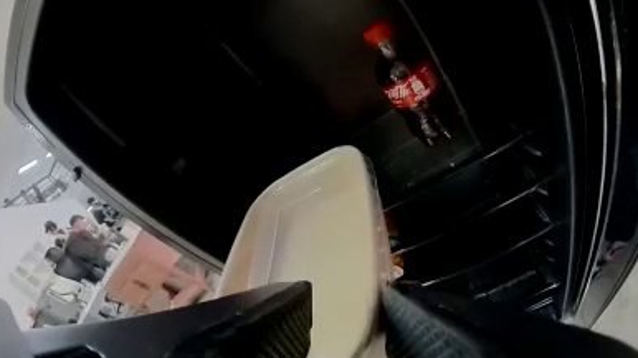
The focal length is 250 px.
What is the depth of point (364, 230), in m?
0.12
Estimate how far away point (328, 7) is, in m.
0.38
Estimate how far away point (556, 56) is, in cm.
11.3
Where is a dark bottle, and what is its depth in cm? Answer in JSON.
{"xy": [409, 81], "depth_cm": 25.9}
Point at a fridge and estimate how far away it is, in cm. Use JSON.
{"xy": [180, 43], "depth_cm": 32.3}
